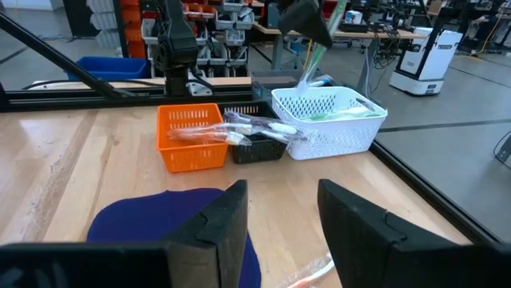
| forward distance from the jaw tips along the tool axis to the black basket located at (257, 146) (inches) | 12 |
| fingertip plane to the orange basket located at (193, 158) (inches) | 11 |
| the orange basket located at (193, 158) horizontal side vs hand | left |
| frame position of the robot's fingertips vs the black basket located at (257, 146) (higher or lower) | lower |
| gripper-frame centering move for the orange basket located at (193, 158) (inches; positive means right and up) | (-4, -4) |
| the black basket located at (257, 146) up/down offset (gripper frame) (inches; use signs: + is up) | -4 |
